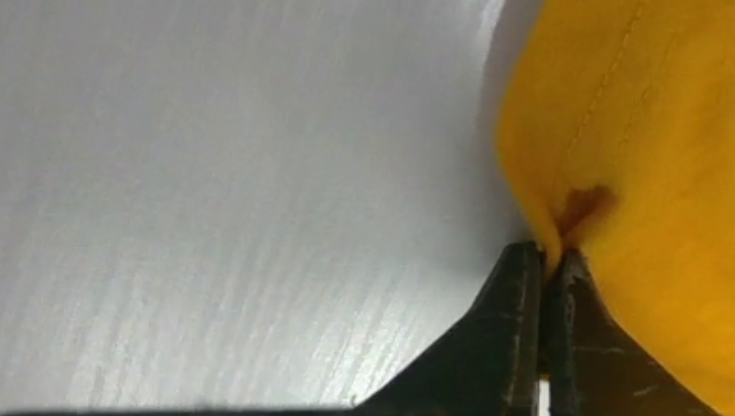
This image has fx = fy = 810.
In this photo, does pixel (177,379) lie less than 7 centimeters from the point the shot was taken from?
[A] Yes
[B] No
B
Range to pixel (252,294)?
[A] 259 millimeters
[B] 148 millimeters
B
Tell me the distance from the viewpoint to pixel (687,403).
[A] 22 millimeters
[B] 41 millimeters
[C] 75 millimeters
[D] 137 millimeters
C
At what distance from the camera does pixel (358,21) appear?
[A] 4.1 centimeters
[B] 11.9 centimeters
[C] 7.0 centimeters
B
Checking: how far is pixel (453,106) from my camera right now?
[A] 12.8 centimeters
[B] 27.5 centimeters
A
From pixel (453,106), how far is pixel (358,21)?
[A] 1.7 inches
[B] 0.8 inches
B
